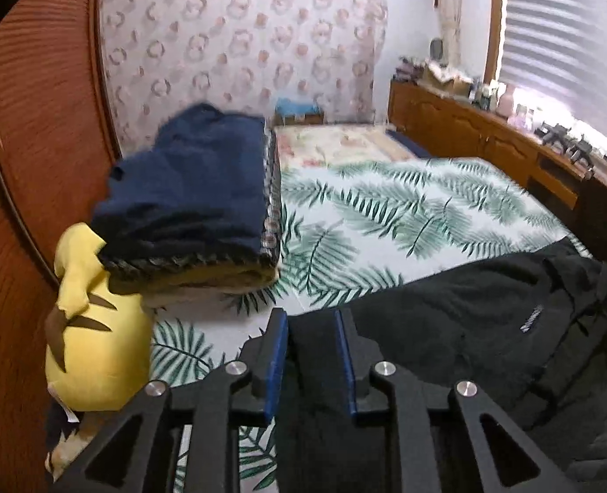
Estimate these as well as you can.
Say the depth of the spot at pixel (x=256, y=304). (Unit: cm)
24.5 centimeters
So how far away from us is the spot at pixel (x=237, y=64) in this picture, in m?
1.613 meters
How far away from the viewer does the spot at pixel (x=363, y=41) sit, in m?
1.660 meters
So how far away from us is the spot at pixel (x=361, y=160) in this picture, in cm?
111.5 centimeters
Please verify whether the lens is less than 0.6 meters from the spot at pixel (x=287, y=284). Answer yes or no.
yes
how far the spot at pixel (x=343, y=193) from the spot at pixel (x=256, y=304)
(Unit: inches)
8.8 inches
